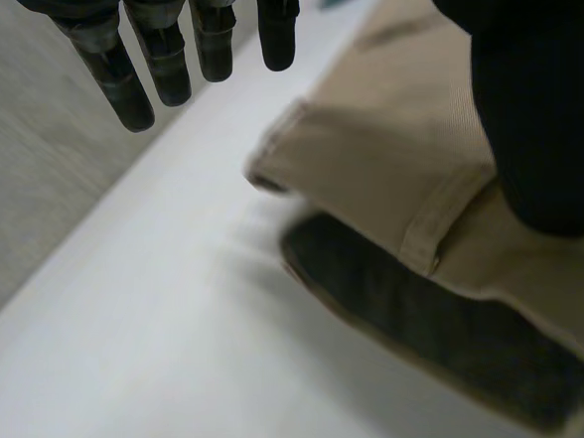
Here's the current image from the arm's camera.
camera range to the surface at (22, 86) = 20.9in
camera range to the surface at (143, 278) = 13.0in
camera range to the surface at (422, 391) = 5.6in
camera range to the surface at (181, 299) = 10.8in
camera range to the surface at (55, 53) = 21.6in
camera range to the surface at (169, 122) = 26.0in
